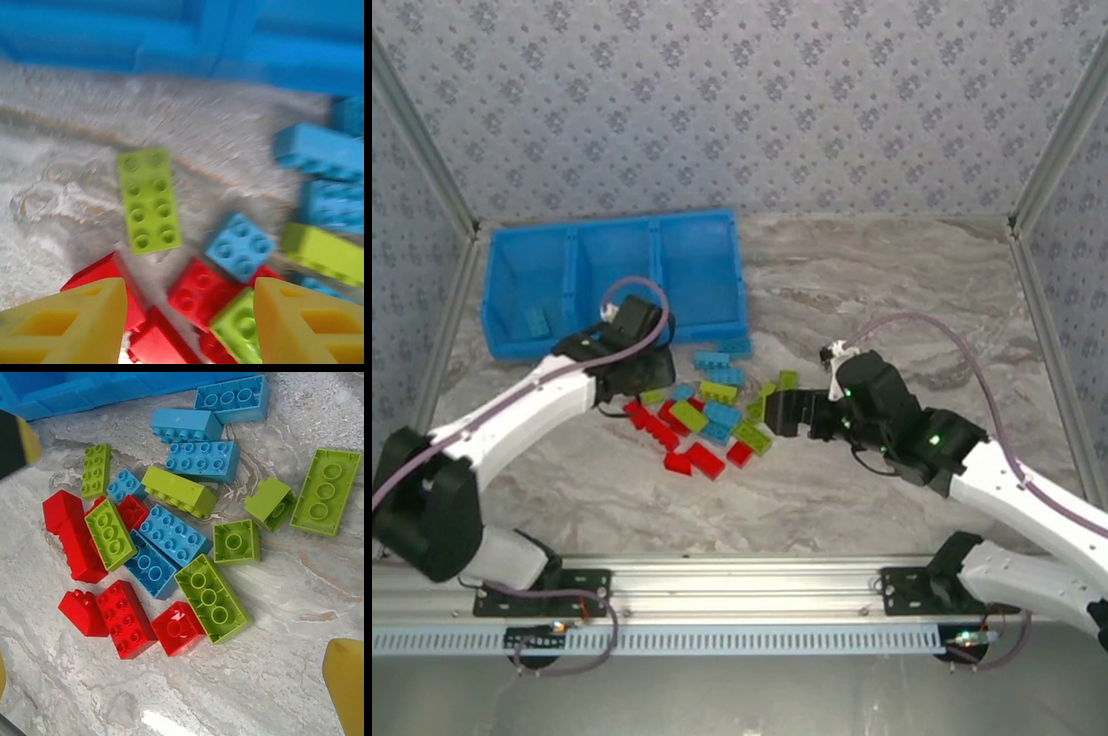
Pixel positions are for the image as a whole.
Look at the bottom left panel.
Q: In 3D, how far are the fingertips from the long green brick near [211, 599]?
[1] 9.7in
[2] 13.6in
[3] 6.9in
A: 3
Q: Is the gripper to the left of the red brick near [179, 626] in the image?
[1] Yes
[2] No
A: 1
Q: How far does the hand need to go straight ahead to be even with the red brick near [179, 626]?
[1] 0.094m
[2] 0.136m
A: 2
